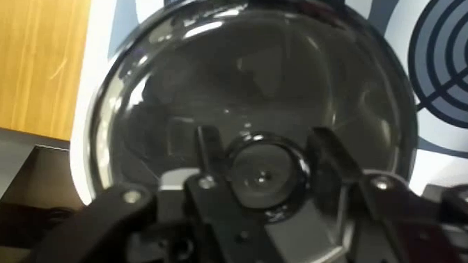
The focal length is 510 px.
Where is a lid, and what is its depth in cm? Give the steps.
Position in the image: (256, 60)
Edge pixels: (107, 75), (414, 108)
Size in pixels = sqrt((414 - 107)**2 + (108 - 75)**2) = 309 px
Real size ~ 11.8 cm
Distance = focal length * real size / size in pixels = 510 * 11.8 / 309 = 19.5 cm
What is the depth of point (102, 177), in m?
0.200
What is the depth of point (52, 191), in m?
1.047
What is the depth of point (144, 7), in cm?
25.4
